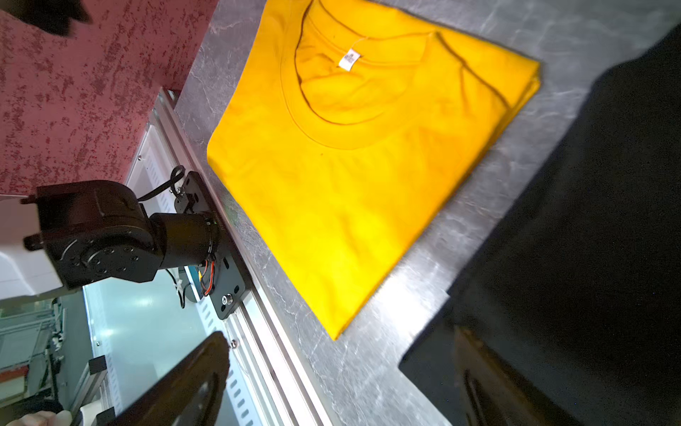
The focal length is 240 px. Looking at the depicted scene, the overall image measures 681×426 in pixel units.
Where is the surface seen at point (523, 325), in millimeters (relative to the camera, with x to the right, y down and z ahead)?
(108, 62, 138)

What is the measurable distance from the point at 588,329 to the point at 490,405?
94 mm

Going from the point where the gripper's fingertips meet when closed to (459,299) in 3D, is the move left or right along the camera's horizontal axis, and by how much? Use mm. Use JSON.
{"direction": "right", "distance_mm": 81}

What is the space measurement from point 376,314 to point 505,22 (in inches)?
8.72

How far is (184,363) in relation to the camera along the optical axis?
76 mm

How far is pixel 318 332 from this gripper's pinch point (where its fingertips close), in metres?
0.15

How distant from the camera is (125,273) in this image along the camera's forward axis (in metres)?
0.24

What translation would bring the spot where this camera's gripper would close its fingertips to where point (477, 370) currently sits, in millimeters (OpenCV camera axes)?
(46, -1, -16)

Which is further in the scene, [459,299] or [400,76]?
[400,76]

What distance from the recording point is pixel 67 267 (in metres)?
0.20

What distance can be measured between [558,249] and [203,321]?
0.40 m

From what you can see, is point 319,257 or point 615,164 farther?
point 319,257

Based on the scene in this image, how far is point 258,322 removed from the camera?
286mm

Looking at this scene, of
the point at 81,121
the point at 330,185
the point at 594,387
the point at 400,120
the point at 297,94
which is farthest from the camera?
the point at 81,121

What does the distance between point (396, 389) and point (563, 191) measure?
0.17 meters

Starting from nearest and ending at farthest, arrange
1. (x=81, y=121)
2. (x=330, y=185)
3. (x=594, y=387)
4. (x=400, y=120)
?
1. (x=594, y=387)
2. (x=400, y=120)
3. (x=330, y=185)
4. (x=81, y=121)

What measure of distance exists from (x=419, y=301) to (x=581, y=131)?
13.8 cm

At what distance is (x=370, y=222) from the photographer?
20.3 centimetres

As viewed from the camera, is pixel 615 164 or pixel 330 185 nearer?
pixel 615 164

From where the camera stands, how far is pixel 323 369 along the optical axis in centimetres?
23.1

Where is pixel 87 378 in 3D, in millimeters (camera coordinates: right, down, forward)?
(-543, 341, 518)

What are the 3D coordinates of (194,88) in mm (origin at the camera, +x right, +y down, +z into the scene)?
(-237, -190, 398)

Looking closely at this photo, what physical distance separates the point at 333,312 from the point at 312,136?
0.16 metres

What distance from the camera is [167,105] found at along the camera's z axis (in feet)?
1.48

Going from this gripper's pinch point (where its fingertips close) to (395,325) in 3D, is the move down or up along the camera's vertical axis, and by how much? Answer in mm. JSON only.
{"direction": "down", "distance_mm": 36}

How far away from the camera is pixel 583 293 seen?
0.419ft

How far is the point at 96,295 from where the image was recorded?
614mm
